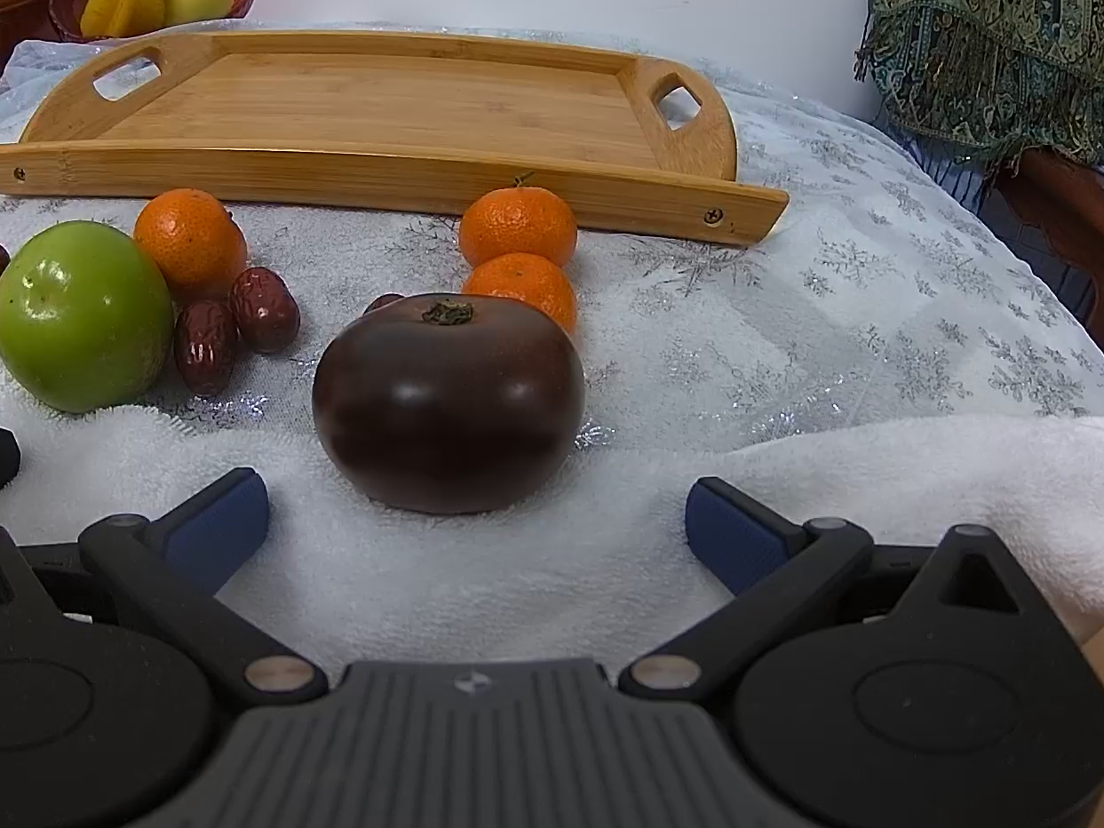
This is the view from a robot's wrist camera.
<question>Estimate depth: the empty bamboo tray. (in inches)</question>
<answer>Its depth is about 13.8 in.</answer>
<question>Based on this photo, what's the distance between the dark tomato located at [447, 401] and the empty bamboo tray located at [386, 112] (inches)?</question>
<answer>Around 10.0 in, point to point.</answer>
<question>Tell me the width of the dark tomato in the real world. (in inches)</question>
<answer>I'd put it at 2.5 in.</answer>
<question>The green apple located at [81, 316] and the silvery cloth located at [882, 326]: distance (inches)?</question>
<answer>About 11.2 in.</answer>
